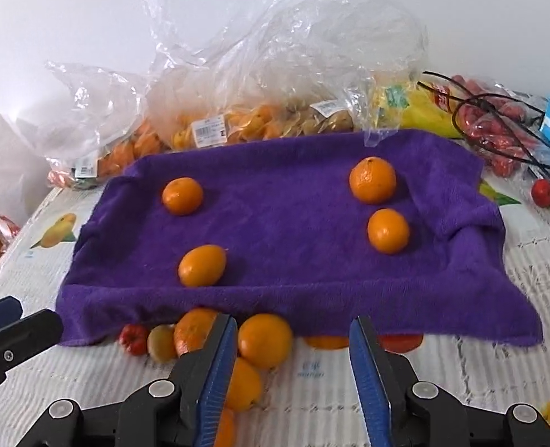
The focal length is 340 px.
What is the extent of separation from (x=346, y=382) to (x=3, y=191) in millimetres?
657

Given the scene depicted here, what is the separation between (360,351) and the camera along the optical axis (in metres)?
0.09

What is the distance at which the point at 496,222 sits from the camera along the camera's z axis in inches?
8.01

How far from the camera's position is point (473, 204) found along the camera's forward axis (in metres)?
0.23

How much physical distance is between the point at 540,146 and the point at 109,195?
0.47 m

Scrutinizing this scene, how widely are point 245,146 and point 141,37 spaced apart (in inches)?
11.82

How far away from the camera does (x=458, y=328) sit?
7.50 inches

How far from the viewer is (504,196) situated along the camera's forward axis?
0.900 feet

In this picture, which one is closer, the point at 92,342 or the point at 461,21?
the point at 92,342

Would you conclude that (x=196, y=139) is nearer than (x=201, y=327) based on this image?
No

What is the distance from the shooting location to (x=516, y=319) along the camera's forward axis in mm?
176

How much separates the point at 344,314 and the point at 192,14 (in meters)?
0.34

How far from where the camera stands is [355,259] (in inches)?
10.15

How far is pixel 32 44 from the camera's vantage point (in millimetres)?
469

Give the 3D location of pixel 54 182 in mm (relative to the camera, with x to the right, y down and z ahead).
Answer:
(-371, -71, 488)

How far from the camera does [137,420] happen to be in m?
0.06

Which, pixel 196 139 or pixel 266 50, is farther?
pixel 196 139

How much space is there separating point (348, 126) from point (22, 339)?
14.70 inches

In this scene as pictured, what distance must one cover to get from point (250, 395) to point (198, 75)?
0.33 meters

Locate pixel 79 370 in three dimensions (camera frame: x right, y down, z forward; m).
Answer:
(-0.161, 0.116, 0.227)

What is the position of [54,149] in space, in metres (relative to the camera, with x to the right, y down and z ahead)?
(-0.314, -0.108, 0.409)

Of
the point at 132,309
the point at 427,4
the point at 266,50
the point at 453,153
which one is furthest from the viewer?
the point at 427,4

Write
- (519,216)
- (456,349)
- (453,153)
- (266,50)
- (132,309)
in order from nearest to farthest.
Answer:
(456,349) < (132,309) < (519,216) < (453,153) < (266,50)
